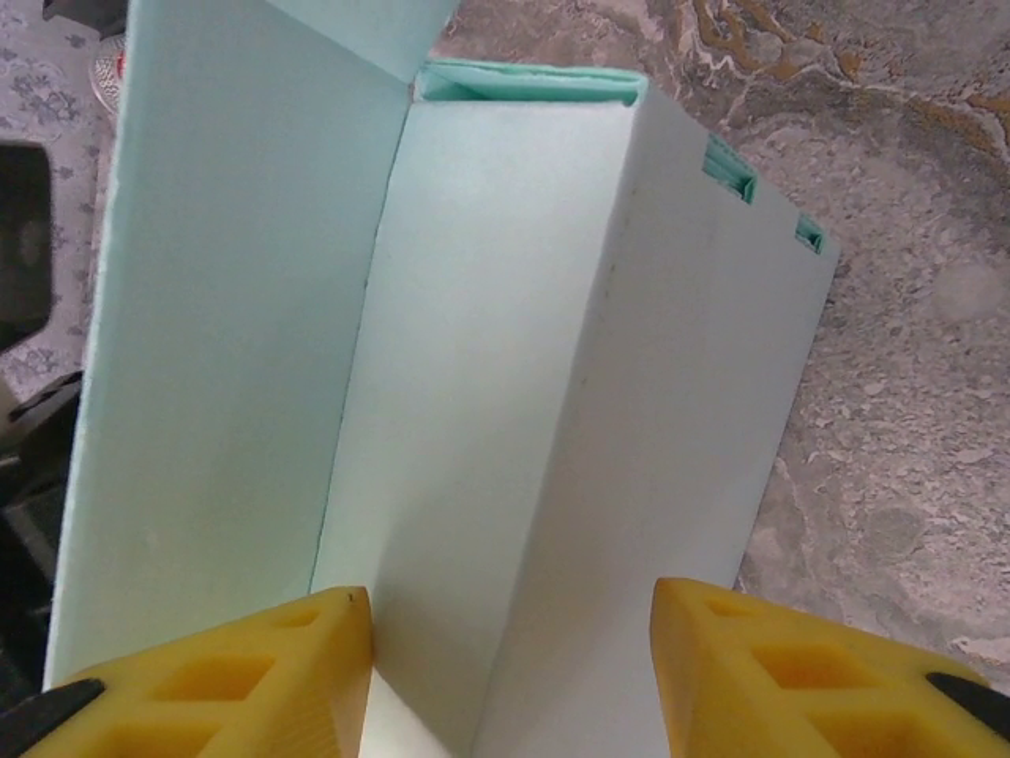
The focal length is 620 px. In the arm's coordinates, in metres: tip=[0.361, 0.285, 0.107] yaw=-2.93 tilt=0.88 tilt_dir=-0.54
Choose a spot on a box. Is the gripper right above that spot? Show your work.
Box: pixel (453, 330)
Going straight down, the gripper lands at: (514, 613)
Error right in the image ≈ 0.004 m
Error up in the image ≈ 0.041 m
Image right, in the arm's axes = (cos(yaw), sin(yaw)) = (cos(-2.93), sin(-2.93)) = (-0.978, -0.210)
Image up, in the arm's axes = (-sin(yaw), cos(yaw)) = (0.210, -0.978)
Move = error right · image right + error up · image up = 0.004 · (-0.978, -0.210) + 0.041 · (0.210, -0.978) = (0.005, -0.041) m
Goal = tip + move = (0.361, 0.285) + (0.005, -0.041) = (0.366, 0.244) m
Length of the move = √(0.005² + (-0.041)²) = 0.041 m
Lined up (within 0.02 m)? 0.041 ≥ 0.02, so no
